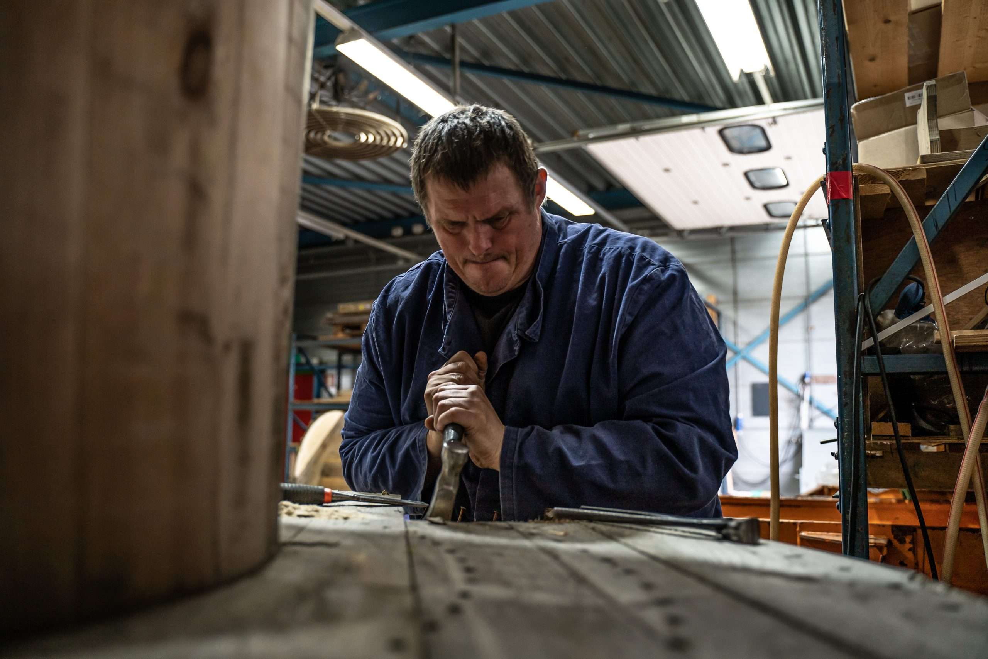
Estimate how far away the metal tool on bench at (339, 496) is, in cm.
128.6
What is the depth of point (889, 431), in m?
2.252
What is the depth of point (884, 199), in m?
2.357
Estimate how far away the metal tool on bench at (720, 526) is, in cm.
95.5
